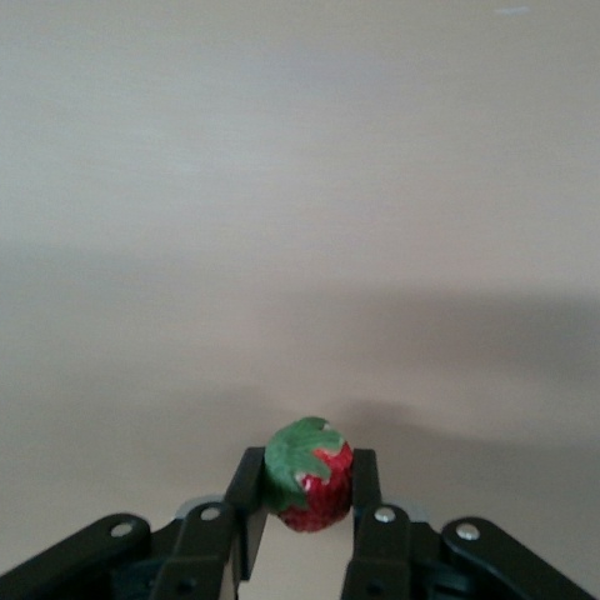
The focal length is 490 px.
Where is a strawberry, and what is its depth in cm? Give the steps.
Location: (306, 456)
Endpoints: (308, 418), (308, 530)
Size in the image = 530 - 418 = 112 px
Actual size ≈ 3.1 cm
Depth = focal length * actual size / size in the image = 490 * 3.1 / 112 = 13.6 cm
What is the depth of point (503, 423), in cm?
19.5
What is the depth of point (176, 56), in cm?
18.2
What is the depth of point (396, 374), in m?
0.195
